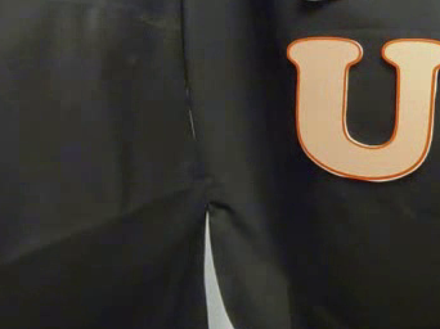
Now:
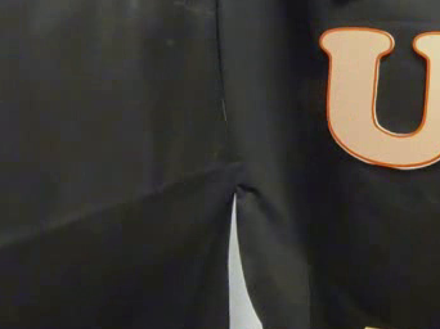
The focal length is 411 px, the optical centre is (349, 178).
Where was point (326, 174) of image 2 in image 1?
[299, 188]
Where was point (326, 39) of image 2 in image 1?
[293, 50]
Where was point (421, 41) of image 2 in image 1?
[390, 49]
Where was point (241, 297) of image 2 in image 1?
[219, 316]
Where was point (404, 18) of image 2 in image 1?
[373, 26]
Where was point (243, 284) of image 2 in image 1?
[221, 303]
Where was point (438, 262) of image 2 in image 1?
[416, 275]
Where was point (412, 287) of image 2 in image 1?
[392, 300]
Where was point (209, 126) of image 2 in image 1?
[177, 143]
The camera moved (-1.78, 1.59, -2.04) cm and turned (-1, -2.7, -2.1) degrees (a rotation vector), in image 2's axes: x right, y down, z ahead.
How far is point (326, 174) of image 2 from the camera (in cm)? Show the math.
Match in image 1: (299, 188)
Lens distortion: small
With the camera's turn undone = (299, 188) rotated by (1, 2.7, 2.1) degrees = (318, 179)
Shift in x = 318 - 326 = -8 px, too small to triangulate
Depth ~ 92.8 cm
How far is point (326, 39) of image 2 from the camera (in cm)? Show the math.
Match in image 1: (293, 50)
Lens distortion: too large to triangulate
Depth ~ 83.0 cm
